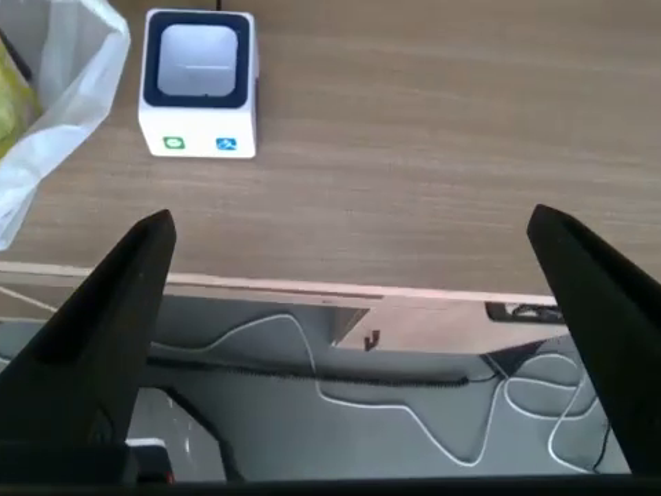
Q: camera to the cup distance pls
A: I'd need a view that shows the cup, and this one doesn't.
